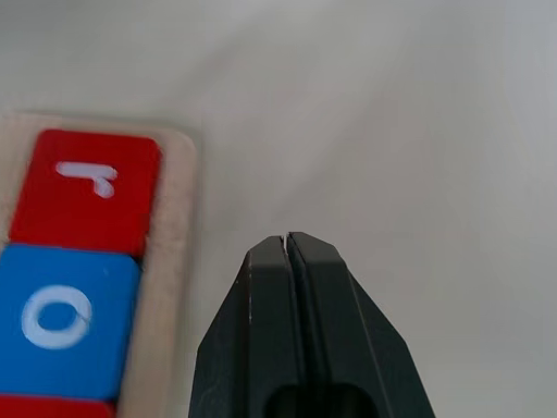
depth from camera for point (24,341)
Options: 0.095 meters | 0.067 meters | 0.133 meters | 0.048 meters
=> 0.095 meters
Of the two, point (312,184) and point (262,266), which is closest to the camera?
Options: point (262,266) | point (312,184)
=> point (262,266)
Can you tell how far point (318,158) is from the camera?
Options: 0.073 meters | 0.042 meters | 0.125 meters | 0.215 meters
=> 0.125 meters
